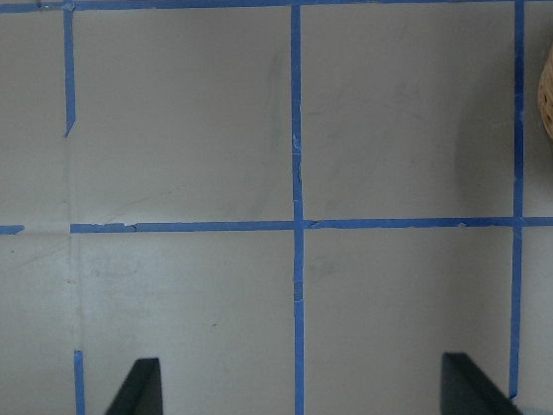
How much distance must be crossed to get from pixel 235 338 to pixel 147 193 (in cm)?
18.4

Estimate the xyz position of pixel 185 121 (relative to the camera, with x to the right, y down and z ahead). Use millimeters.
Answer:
(-97, -92, 487)

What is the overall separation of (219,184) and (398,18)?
25.7 centimetres

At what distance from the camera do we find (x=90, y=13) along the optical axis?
478mm

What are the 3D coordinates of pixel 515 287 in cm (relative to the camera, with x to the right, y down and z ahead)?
(25.8, 8.6, 50.4)

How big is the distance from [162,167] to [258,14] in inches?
7.52

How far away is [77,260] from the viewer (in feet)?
1.63

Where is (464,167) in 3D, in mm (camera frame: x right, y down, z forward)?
(200, -42, 494)

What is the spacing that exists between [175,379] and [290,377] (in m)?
0.13

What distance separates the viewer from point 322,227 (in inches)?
19.58

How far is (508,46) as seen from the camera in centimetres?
48.5

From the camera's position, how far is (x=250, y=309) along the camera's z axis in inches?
19.80

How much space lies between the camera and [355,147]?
0.49 meters

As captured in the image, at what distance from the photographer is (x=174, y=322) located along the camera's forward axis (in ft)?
1.65

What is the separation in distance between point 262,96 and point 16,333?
0.38 m

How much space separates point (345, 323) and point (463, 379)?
38.3cm

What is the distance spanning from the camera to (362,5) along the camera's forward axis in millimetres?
480

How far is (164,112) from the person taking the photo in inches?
19.15
